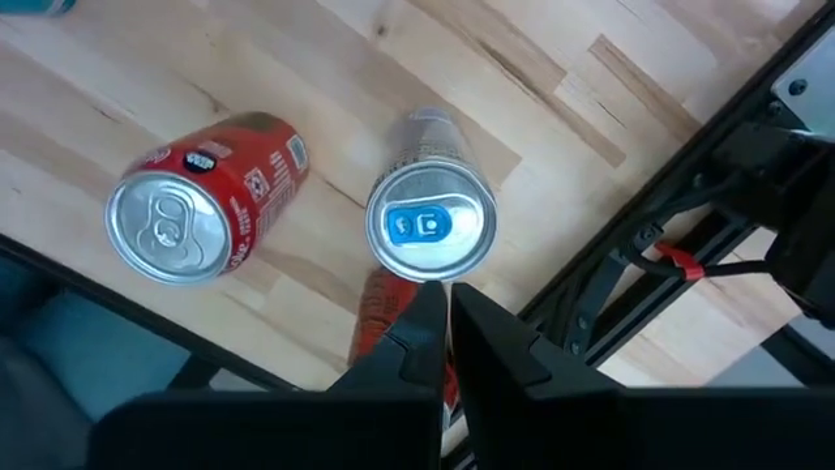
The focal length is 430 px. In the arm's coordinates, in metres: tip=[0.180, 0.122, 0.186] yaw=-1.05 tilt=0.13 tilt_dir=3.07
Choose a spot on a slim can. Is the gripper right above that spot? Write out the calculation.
Slim can: at (389, 291)
Going straight down, the gripper lands at: (454, 203)
Gap right in the picture ≈ -0.037 m
Gap up in the picture ≈ -0.097 m
Picture right, in the arm's axes = (cos(yaw), sin(yaw)) = (cos(-1.05), sin(-1.05)) = (0.498, -0.867)
Picture up, in the arm's axes = (-sin(yaw), cos(yaw)) = (0.867, 0.498)
Move = gap right × picture right + gap up × picture up = -0.037 × (0.498, -0.867) + (-0.097) × (0.867, 0.498) = (-0.103, -0.016) m
Target = tip + move = (0.180, 0.122) + (-0.103, -0.016) = (0.077, 0.106) m
Distance to move = √((-0.103)² + (-0.016)²) = 0.104 m
Lined up (within 0.02 m)? 0.104 ≥ 0.02, so no
